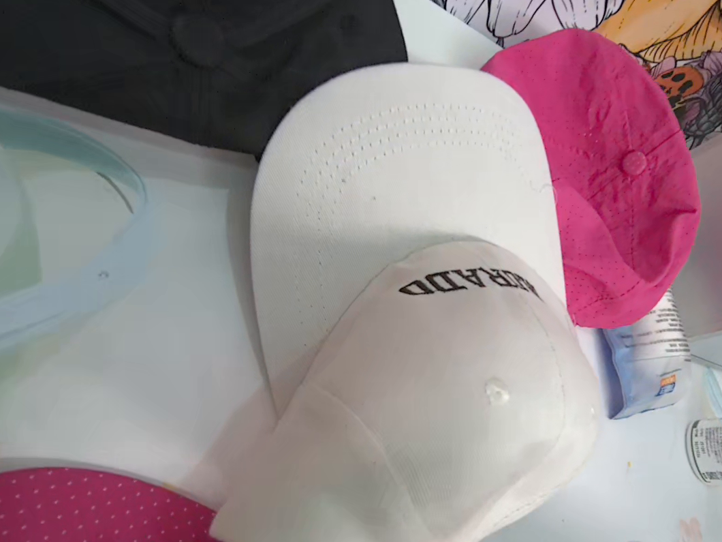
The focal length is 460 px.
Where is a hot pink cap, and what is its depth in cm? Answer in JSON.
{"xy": [609, 127], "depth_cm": 32.6}
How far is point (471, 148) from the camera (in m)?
0.22
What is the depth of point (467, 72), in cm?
21.7
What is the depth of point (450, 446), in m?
0.14
